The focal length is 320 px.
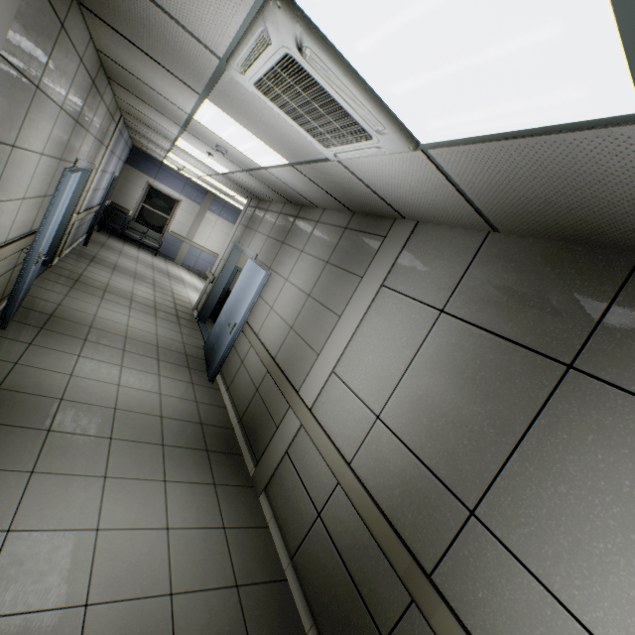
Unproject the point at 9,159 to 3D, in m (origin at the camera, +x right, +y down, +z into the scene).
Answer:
(-2.44, -1.25, 2.51)

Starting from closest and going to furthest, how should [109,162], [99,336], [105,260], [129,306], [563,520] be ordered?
[563,520], [99,336], [129,306], [109,162], [105,260]

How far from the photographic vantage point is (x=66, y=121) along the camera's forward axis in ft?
11.2

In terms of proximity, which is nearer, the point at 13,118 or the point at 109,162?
the point at 13,118

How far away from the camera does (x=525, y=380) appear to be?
1.89m

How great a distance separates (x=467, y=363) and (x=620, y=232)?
107cm

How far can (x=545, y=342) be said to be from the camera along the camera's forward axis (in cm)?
188

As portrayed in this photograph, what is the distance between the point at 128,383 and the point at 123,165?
10475 millimetres

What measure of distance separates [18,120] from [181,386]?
11.1 ft

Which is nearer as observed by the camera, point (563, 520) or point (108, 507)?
point (563, 520)

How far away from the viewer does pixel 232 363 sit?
5250mm

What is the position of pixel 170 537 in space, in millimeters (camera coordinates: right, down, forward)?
(-1173, 1749, 2527)

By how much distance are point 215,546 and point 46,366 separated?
2.77m

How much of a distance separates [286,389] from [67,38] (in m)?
3.68

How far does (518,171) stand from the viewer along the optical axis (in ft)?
5.10

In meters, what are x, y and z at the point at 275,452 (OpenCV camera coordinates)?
(-0.46, 1.47, 3.46)

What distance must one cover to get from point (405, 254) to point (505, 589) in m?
2.45

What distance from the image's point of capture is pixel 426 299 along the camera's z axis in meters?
2.66

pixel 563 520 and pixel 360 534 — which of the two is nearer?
pixel 563 520

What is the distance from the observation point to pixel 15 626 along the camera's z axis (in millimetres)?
1671

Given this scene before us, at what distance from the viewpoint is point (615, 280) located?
172 cm

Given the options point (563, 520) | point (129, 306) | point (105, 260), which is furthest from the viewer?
point (105, 260)

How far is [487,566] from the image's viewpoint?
5.61 ft
